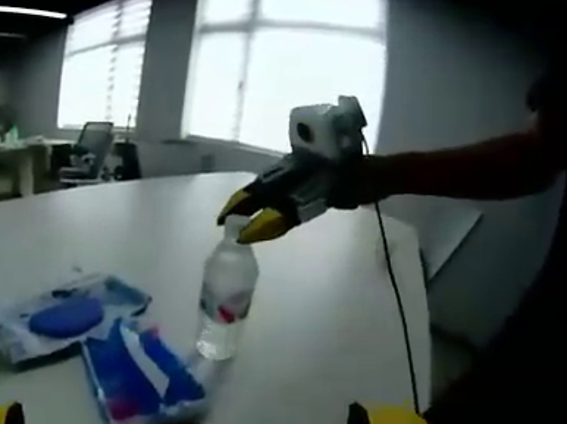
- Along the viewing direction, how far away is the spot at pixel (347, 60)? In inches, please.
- 85.5 in
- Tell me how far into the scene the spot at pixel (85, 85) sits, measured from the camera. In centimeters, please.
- 342.3 cm
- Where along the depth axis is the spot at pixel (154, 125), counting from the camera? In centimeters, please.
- 300.7 cm
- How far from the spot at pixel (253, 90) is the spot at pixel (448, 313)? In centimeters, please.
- 232.0 cm
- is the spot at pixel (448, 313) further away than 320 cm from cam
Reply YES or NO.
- NO
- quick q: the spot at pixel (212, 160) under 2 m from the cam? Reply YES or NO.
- NO
